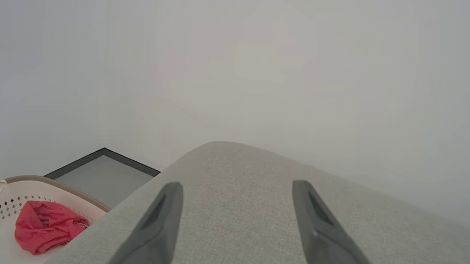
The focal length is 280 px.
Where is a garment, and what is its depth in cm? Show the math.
Position in the image: (50, 225)
Opposite edges: (36, 254), (61, 204)
Span in pixels = sqrt((61 - 36)^2 + (254 - 204)^2) = 56 px
Real span: about 11.7 cm
Distance = focal length * real span / span in pixels = 280 * 11.7 / 56 = 58.5 cm
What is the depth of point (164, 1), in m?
0.723
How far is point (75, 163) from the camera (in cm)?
95.0
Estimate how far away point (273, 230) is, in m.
0.340
